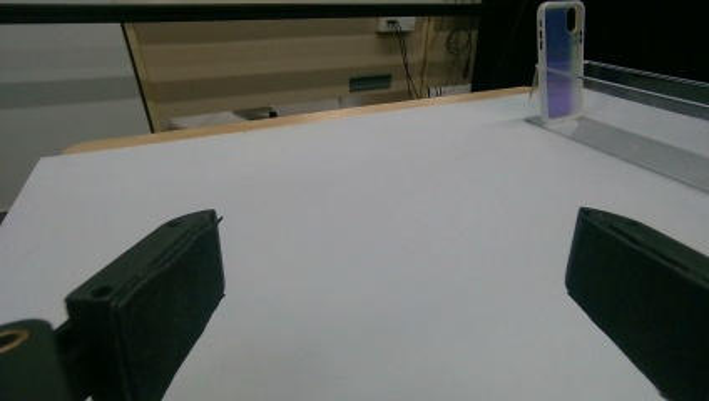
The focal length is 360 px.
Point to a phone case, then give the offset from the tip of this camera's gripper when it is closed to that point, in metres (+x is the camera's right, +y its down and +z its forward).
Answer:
[561,57], offset (0.257, -0.193, 0.354)

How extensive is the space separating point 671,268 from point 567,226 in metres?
0.239

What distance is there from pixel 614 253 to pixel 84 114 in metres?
1.518

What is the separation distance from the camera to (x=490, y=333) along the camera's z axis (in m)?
0.193

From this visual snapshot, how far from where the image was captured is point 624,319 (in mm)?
77

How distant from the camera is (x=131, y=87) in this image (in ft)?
4.059

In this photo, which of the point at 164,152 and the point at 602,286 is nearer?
the point at 602,286

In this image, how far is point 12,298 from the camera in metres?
0.207

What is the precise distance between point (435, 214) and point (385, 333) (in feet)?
0.408

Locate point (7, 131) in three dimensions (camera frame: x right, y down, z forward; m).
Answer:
(-1.102, -0.220, 1.143)

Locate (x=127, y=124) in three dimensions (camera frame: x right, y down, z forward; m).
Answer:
(-0.811, -0.271, 1.284)

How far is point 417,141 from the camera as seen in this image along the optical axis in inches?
16.65

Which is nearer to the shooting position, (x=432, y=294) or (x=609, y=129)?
(x=432, y=294)

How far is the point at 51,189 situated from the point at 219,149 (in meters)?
0.149

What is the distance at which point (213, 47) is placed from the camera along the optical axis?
1311mm

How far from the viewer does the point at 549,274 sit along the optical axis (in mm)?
233

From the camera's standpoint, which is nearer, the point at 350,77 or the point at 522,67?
the point at 522,67

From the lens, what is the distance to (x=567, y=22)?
1.517ft
